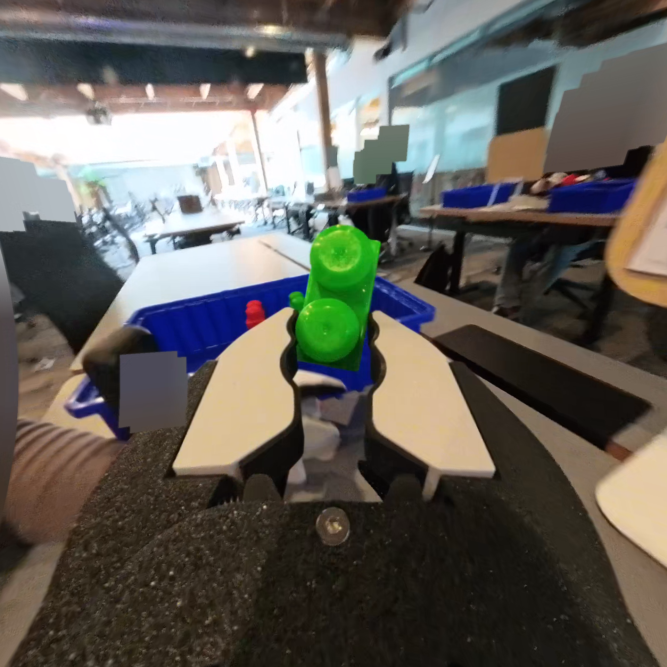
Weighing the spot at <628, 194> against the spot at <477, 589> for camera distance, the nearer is the spot at <477, 589>.
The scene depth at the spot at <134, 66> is 3.62 m.
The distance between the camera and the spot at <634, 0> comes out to 2.38 m.
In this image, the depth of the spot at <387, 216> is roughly 3.41 m.
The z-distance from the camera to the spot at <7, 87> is 3.99 m.
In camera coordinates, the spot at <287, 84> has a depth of 4.39 m.
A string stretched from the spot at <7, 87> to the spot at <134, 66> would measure 2.10 m.
